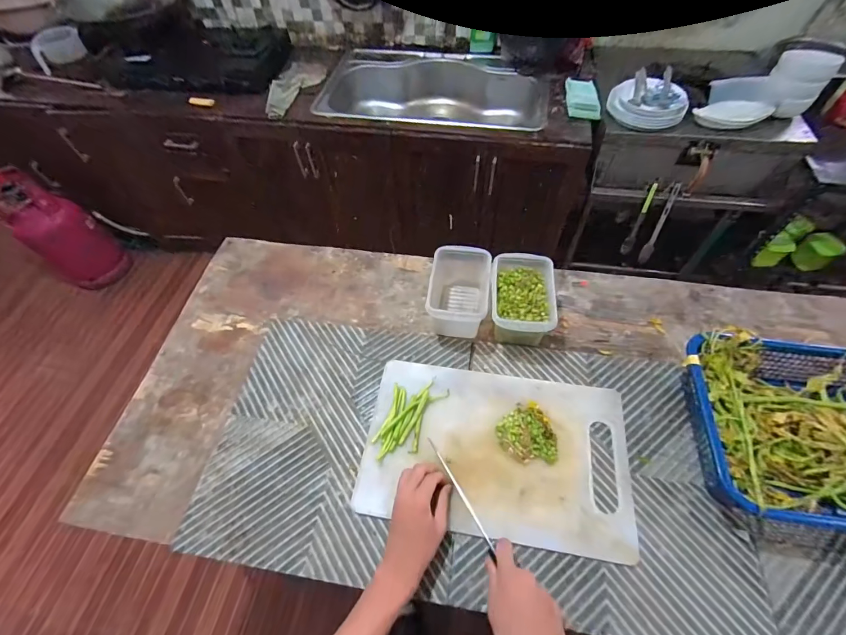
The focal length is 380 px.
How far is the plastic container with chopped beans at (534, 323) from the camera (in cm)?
69.1
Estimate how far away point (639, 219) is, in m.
1.298
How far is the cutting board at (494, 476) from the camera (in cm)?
59.0
